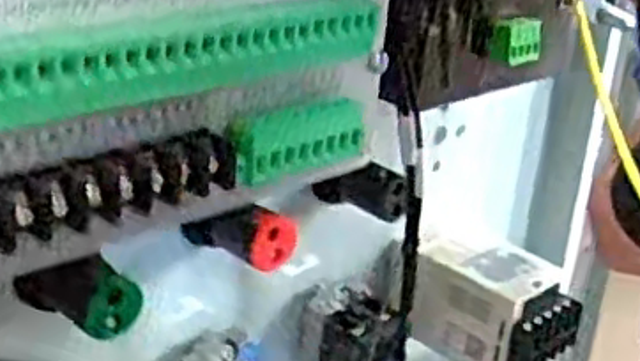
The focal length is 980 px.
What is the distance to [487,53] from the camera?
1.219ft

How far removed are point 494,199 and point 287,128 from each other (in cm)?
24.7

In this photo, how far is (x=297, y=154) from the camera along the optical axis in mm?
267

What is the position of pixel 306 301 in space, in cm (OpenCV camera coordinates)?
(-0.5, 5.2, 43.1)

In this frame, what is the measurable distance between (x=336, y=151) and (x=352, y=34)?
0.112 ft

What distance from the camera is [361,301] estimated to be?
0.434 metres

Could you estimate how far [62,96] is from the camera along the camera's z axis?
0.208m

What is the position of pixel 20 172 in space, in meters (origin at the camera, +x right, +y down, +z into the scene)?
(-0.065, -0.002, 0.221)

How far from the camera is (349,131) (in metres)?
0.278

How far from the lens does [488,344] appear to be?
0.446m

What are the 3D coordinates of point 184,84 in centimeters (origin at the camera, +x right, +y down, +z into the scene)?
(-3.1, -2.2, 22.9)

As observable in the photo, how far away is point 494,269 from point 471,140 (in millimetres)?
69

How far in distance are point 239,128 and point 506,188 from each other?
0.259 m

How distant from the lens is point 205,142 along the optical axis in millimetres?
251

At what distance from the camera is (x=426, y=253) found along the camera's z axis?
0.465m

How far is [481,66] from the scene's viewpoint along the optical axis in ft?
1.222
